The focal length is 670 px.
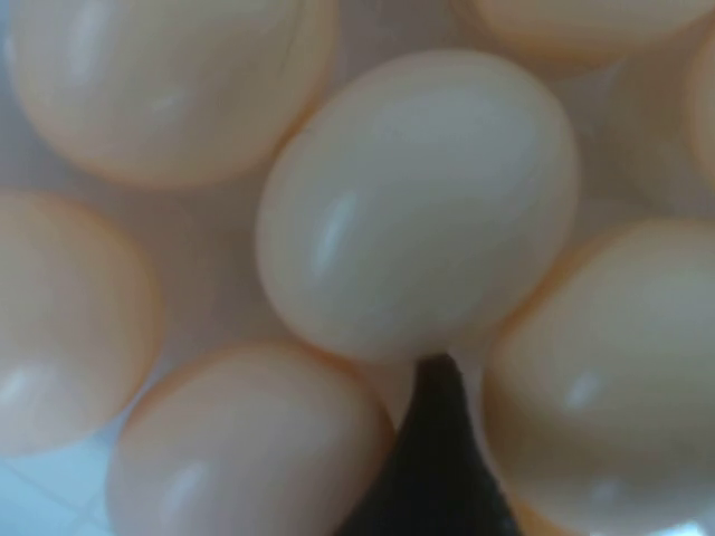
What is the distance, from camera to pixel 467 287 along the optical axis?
10.0cm

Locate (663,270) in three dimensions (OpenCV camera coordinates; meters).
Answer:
(0.046, -0.001, 0.100)

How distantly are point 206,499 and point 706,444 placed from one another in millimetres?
75

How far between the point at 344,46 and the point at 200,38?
0.029 metres

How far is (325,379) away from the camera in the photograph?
0.111m

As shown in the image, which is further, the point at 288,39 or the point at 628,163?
the point at 628,163

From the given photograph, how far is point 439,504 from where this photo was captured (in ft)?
0.228

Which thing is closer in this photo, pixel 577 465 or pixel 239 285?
pixel 577 465

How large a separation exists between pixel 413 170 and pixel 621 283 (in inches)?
1.39

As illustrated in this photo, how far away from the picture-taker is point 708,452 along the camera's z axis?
0.321ft

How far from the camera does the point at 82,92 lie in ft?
0.330

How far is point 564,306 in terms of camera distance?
0.103m

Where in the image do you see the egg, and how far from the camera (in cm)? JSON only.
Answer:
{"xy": [420, 200], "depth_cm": 9.8}

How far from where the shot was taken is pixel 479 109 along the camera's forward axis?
0.323 feet

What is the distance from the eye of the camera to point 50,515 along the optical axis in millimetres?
147

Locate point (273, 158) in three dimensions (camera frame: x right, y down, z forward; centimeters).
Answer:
(-1.2, -2.0, 11.2)

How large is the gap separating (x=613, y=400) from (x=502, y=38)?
57 millimetres
